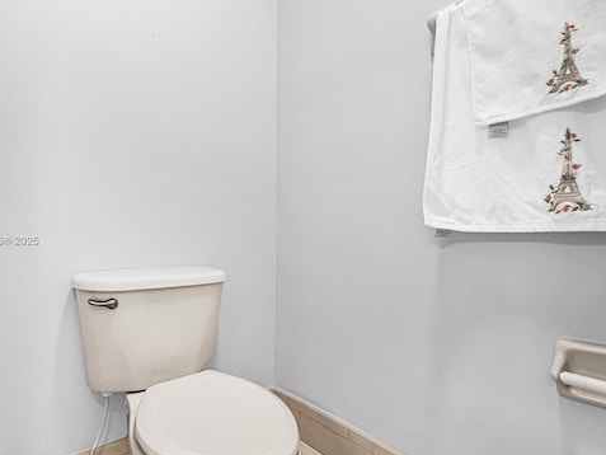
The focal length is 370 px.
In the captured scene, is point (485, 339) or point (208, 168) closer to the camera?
point (485, 339)

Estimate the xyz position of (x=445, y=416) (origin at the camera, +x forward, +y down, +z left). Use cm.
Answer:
(100, 51, -38)

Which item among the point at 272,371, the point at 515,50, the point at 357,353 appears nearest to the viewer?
the point at 515,50

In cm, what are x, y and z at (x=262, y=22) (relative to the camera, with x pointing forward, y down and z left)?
(152, -83, 17)

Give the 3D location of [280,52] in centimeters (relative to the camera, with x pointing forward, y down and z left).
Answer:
(154, -72, 10)

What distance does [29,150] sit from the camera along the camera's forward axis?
38.8 inches

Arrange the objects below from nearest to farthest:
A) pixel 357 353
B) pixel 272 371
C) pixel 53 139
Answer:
1. pixel 53 139
2. pixel 357 353
3. pixel 272 371

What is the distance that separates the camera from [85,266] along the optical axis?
3.49 ft

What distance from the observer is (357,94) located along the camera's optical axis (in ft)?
4.07

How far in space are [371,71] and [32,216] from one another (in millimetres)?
1093

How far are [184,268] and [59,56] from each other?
2.35 feet

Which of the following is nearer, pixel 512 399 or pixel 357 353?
pixel 512 399

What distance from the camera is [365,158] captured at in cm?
121

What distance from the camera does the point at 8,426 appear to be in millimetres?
941

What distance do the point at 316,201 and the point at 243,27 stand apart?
2.45ft

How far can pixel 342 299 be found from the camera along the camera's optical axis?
1263 millimetres

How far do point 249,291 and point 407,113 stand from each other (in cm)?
85

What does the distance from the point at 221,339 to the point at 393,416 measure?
0.65 meters

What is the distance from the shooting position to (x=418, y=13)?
3.57 feet

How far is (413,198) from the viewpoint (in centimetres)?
109

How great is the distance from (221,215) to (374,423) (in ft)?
2.89

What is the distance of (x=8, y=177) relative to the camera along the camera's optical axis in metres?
0.96

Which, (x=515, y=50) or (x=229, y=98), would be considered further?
(x=229, y=98)
